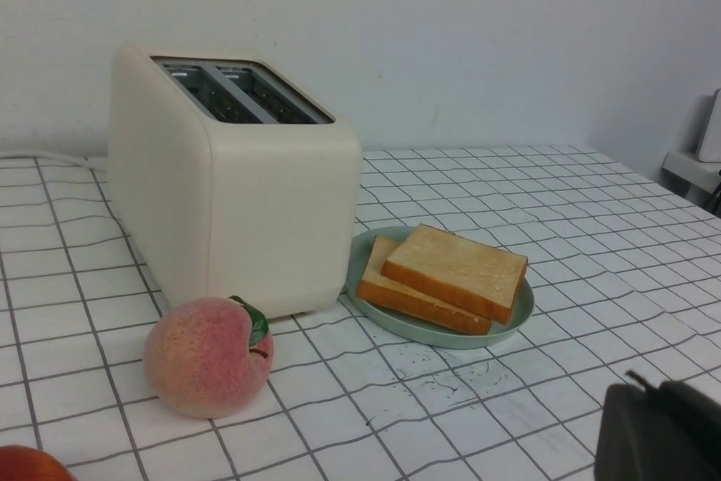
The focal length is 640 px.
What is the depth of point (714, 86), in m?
1.191
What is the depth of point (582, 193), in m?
1.009
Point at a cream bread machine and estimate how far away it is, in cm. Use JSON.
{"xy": [237, 193], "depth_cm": 42.2}
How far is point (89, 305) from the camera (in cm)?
48.8
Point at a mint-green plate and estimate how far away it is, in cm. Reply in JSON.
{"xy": [430, 331], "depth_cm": 55.4}
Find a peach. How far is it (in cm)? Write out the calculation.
Position in the image: (209, 357)
Opposite edges: (144, 358), (272, 358)
Size in the image = 272 - 144 = 128 px
Real size: about 7.9 cm
Distance = focal length * real size / size in the image = 640 * 7.9 / 128 = 39.5 cm
